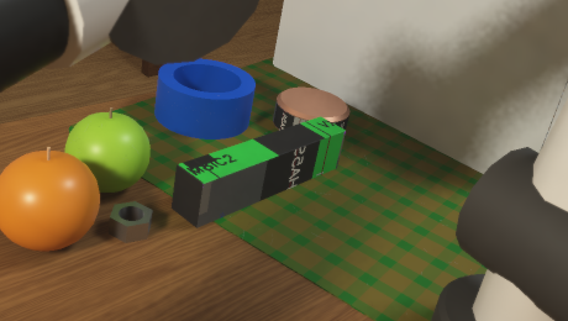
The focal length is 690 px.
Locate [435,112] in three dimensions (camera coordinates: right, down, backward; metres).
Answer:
(0.174, -0.055, -0.796)

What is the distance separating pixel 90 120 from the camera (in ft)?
1.94

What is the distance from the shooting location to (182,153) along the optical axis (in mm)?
698

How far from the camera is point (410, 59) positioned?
0.80m

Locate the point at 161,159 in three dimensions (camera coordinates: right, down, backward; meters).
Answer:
(-0.122, -0.001, -0.680)

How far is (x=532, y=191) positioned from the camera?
446 mm

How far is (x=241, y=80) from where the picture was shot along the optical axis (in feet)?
2.51

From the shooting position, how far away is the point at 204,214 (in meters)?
0.59

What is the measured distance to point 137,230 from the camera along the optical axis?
22.05 inches

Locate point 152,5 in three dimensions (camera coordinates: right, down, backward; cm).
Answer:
(-5.6, -6.6, -28.8)

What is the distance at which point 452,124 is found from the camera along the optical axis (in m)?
0.79

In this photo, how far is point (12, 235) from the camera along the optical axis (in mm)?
504
